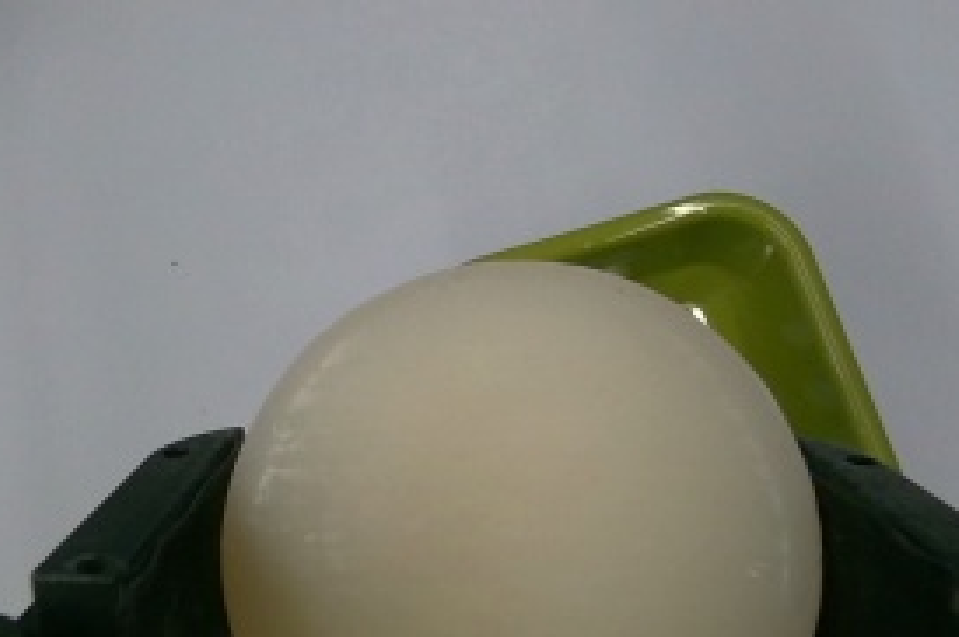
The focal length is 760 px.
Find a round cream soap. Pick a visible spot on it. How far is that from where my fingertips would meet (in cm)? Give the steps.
Where the fingertips would meet: at (489, 463), depth: about 11.2 cm
Round cream soap: at (526, 544), depth: about 7.6 cm
Ahead = object depth - fingertip depth = 7.6 - 11.2 = -3.6 cm
Right of the fingertips: about 0.1 cm
Down from the fingertips: about 0.6 cm
Straight-line distance = sqrt(ahead^2 + right^2 + down^2) = sqrt((-3.6)^2 + 0.1^2 + 0.6^2) = 3.7 cm
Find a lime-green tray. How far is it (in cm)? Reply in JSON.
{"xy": [712, 246], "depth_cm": 17.9}
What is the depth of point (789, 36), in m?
0.22
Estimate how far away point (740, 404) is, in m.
0.08
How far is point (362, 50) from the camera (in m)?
0.23
